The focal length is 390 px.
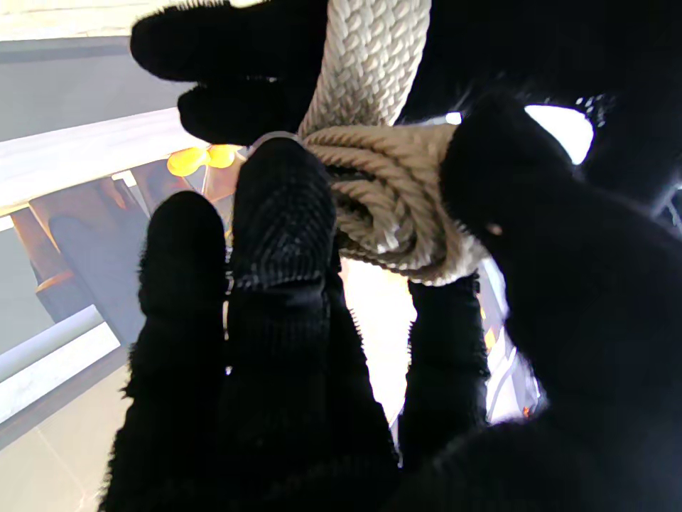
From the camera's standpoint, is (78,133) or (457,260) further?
(78,133)

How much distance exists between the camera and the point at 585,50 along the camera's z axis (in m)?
0.115

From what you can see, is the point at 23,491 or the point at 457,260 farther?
the point at 23,491

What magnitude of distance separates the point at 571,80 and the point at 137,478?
15.4 cm

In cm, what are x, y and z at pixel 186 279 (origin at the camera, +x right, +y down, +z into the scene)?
(-3.5, 0.5, 8.8)

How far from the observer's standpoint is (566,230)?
0.204 feet

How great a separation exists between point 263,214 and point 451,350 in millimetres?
79

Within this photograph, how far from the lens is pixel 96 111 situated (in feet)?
1.254

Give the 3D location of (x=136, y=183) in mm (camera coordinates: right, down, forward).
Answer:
(-212, -76, 397)

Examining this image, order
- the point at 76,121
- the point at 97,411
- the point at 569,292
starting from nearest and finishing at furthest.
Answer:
the point at 569,292, the point at 97,411, the point at 76,121

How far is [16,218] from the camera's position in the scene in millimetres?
314

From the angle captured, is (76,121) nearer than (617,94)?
No

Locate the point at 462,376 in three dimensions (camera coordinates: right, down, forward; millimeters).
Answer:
(37, 36, 118)

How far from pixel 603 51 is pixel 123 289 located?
39.1 centimetres

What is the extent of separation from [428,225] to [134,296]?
14.24 inches

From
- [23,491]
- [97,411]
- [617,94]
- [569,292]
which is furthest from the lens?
[97,411]

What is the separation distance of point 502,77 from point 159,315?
0.397 feet

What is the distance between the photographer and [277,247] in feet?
0.227

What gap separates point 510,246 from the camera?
0.229 feet

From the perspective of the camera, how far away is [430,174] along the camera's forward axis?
88 mm

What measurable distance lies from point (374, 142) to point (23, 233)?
35.0cm

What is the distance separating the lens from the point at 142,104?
421 mm

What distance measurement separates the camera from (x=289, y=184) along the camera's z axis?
6.8cm
